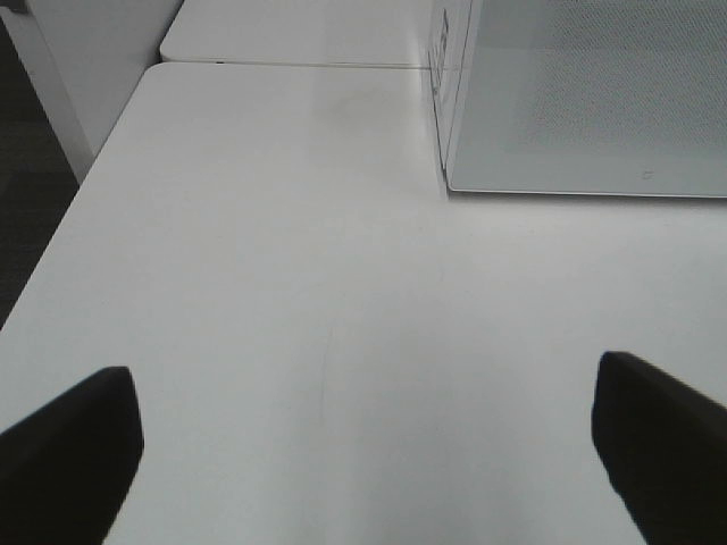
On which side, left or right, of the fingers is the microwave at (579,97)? right
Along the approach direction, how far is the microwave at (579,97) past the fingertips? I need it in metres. 0.358
